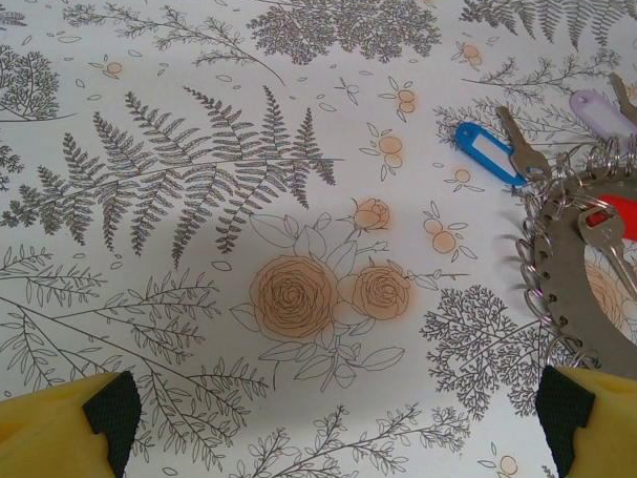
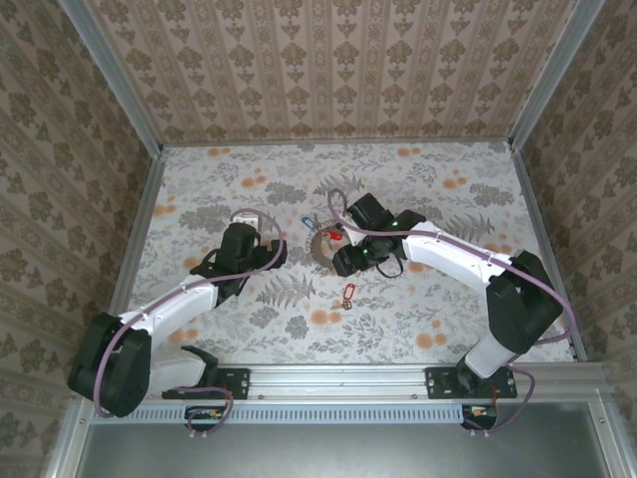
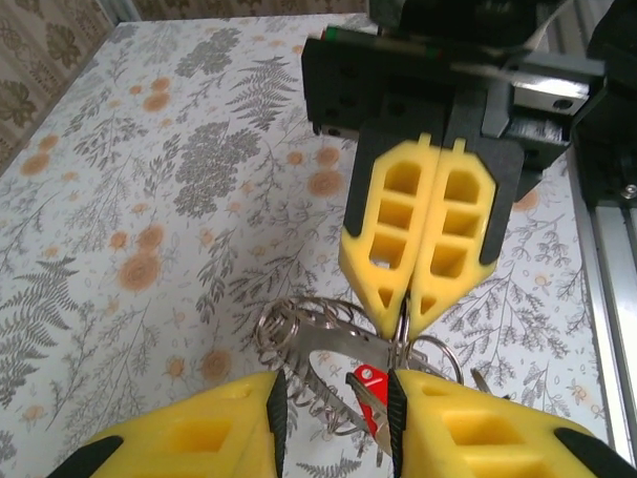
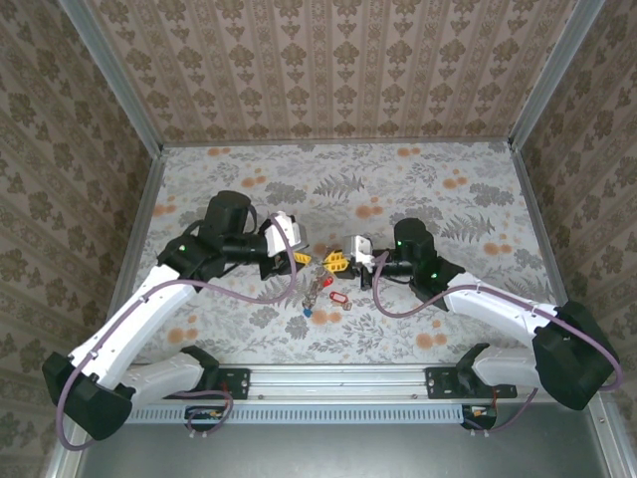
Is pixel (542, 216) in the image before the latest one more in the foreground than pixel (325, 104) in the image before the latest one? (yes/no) no
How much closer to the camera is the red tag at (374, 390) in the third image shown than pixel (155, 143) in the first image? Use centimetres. 6.6
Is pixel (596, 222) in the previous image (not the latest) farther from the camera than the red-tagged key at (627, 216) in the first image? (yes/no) yes
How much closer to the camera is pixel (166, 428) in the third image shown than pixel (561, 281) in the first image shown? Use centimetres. 13.4
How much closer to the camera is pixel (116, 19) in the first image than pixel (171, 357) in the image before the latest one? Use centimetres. 13.9
